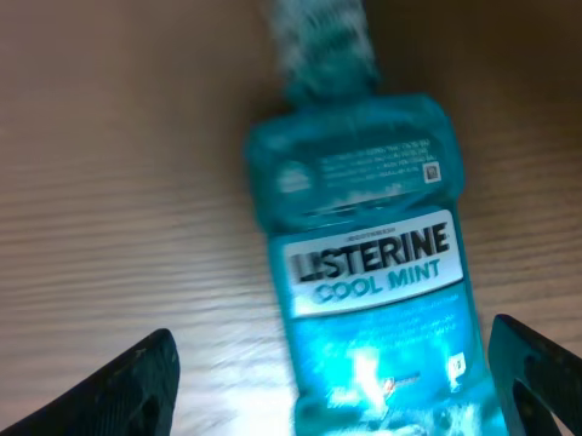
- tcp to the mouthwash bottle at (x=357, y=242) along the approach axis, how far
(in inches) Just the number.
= 1.6
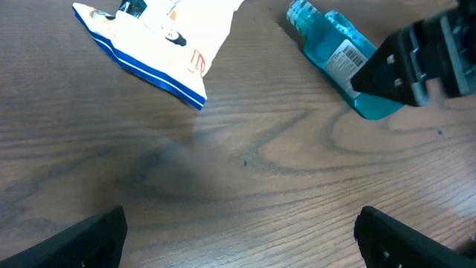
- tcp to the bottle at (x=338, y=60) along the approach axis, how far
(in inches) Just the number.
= 8.8
